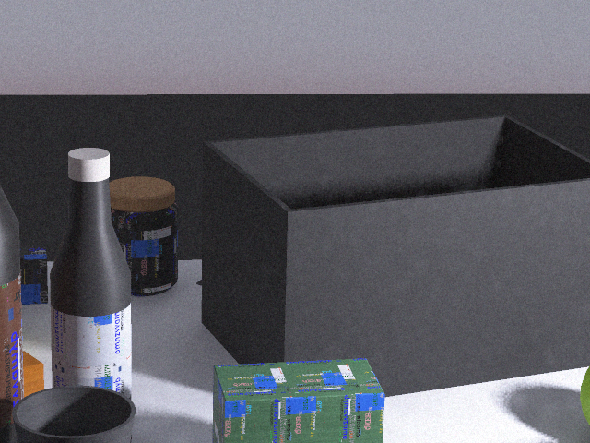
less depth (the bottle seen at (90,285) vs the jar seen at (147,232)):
the bottle
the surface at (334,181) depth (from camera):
1.59m
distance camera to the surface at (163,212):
1.63m
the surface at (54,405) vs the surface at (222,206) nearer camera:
the surface at (54,405)
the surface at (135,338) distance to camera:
1.56m
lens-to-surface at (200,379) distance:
1.48m
